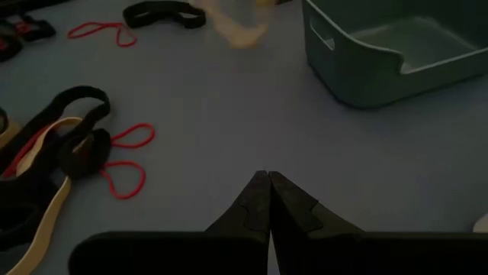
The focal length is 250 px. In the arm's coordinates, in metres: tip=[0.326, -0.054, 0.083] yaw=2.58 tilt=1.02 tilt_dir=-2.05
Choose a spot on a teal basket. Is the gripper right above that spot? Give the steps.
Teal basket: at (397, 68)
Spot straight below the gripper: (276, 241)
Offset right in the picture ≈ 0.102 m
Offset up in the picture ≈ 0.109 m
Picture right, in the arm's axes = (cos(yaw), sin(yaw)) = (cos(2.58), sin(2.58)) = (-0.846, 0.533)
Picture up, in the arm's axes = (-sin(yaw), cos(yaw)) = (-0.533, -0.846)
Move = offset right · picture right + offset up · picture up = 0.102 · (-0.846, 0.533) + 0.109 · (-0.533, -0.846) = (-0.144, -0.038) m
New position = tip + move = (0.326, -0.054) + (-0.144, -0.038) = (0.182, -0.092) m
Length of the move = √((-0.144)² + (-0.038)²) = 0.149 m
Lined up (within 0.02 m)? 0.149 ≥ 0.02, so no
